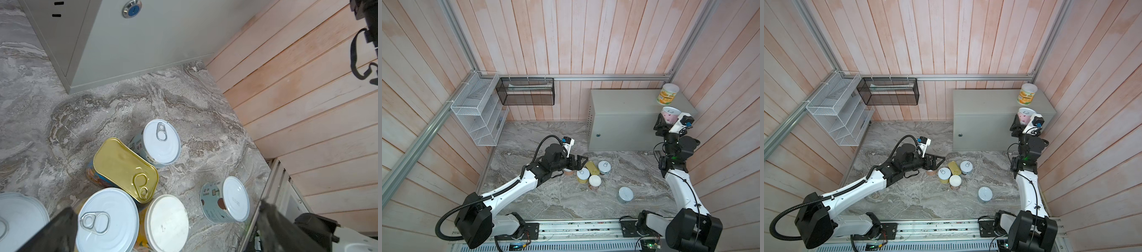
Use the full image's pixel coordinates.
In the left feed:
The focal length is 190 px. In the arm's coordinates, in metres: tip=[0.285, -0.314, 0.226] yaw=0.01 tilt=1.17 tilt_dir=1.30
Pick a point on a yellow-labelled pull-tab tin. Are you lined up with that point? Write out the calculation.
Yellow-labelled pull-tab tin: pixel (107, 227)
Spot straight below the gripper: (85, 235)
Gap right in the picture ≈ 0.022 m
Gap up in the picture ≈ 0.008 m
Picture right, in the arm's axes = (cos(yaw), sin(yaw)) = (cos(0.01), sin(0.01)) = (1.000, 0.010)
Picture up, in the arm's axes = (-sin(yaw), cos(yaw)) = (-0.010, 1.000)
Move = gap right · picture right + gap up · picture up = 0.022 · (1.000, 0.010) + 0.008 · (-0.010, 1.000) = (0.022, 0.008) m
Target = tip + move = (0.285, -0.314) + (0.022, 0.008) = (0.307, -0.306) m
Length of the move = √(0.022² + 0.008²) = 0.023 m
Lined up (within 0.02 m)? 0.023 ≥ 0.02, so no
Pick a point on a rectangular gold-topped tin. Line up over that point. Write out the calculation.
Rectangular gold-topped tin: pixel (125, 168)
Spot straight below the gripper: (85, 235)
Gap right in the picture ≈ 0.040 m
Gap up in the picture ≈ 0.078 m
Picture right, in the arm's axes = (cos(yaw), sin(yaw)) = (cos(0.01), sin(0.01)) = (1.000, 0.010)
Picture up, in the arm's axes = (-sin(yaw), cos(yaw)) = (-0.010, 1.000)
Move = gap right · picture right + gap up · picture up = 0.040 · (1.000, 0.010) + 0.078 · (-0.010, 1.000) = (0.039, 0.078) m
Target = tip + move = (0.285, -0.314) + (0.039, 0.078) = (0.324, -0.236) m
Length of the move = √(0.039² + 0.078²) = 0.087 m
Lined up already (within 0.02 m)? 0.087 ≥ 0.02, so no
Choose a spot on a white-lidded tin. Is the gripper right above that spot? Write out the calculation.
White-lidded tin: pixel (167, 224)
Spot straight below the gripper: (85, 235)
Gap right in the picture ≈ 0.095 m
Gap up in the picture ≈ 0.012 m
Picture right, in the arm's axes = (cos(yaw), sin(yaw)) = (cos(0.01), sin(0.01)) = (1.000, 0.010)
Picture up, in the arm's axes = (-sin(yaw), cos(yaw)) = (-0.010, 1.000)
Move = gap right · picture right + gap up · picture up = 0.095 · (1.000, 0.010) + 0.012 · (-0.010, 1.000) = (0.095, 0.013) m
Target = tip + move = (0.285, -0.314) + (0.095, 0.013) = (0.380, -0.301) m
Length of the move = √(0.095² + 0.013²) = 0.096 m
Lined up (within 0.02 m)? 0.096 ≥ 0.02, so no
